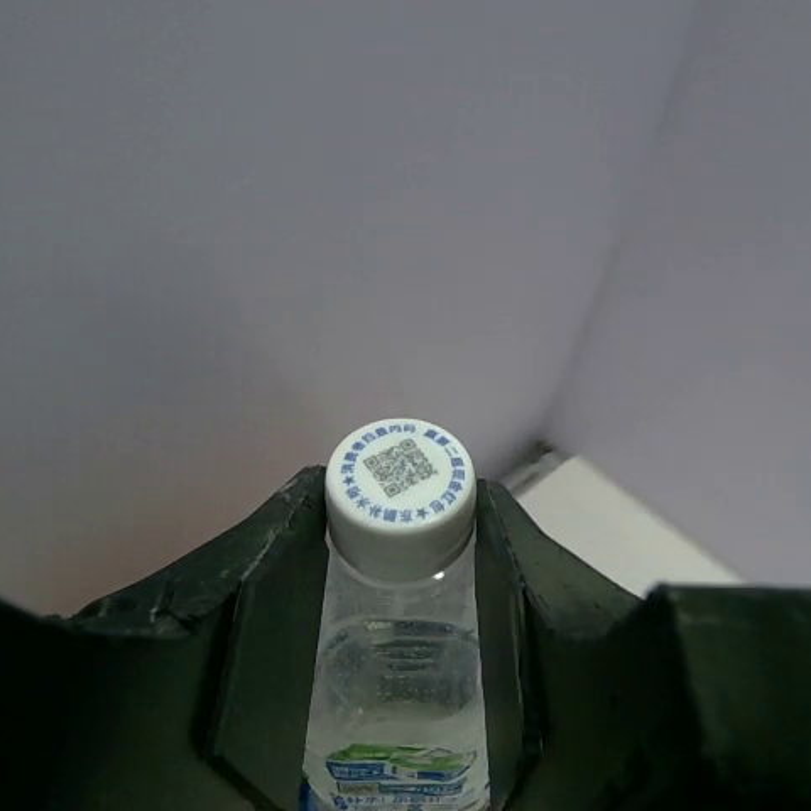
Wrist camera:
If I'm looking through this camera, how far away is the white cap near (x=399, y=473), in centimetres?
12.3cm.
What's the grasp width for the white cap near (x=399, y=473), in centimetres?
2.7cm.
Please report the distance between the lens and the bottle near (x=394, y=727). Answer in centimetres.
15.3cm.
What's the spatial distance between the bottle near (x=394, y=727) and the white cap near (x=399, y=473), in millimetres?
69mm.
